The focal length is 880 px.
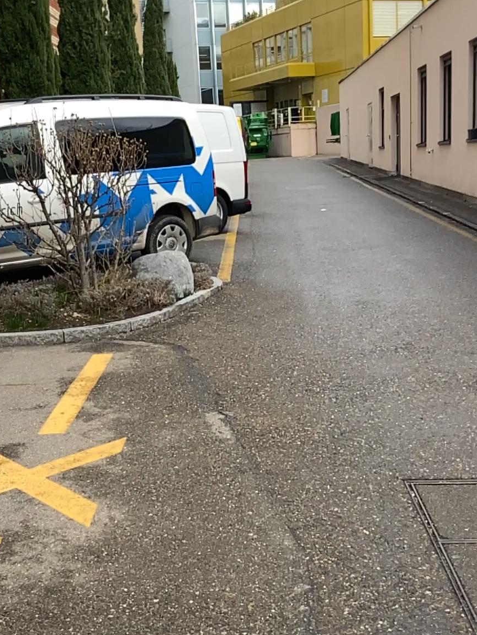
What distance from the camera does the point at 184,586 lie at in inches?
118

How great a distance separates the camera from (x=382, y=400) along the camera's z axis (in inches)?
196

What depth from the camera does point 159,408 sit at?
4.95m

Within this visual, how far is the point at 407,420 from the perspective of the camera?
464 centimetres

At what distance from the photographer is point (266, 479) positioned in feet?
12.9

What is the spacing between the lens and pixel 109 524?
3486 mm

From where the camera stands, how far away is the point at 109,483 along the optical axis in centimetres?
390

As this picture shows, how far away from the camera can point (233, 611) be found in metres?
2.83

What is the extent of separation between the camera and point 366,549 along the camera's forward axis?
3249 mm
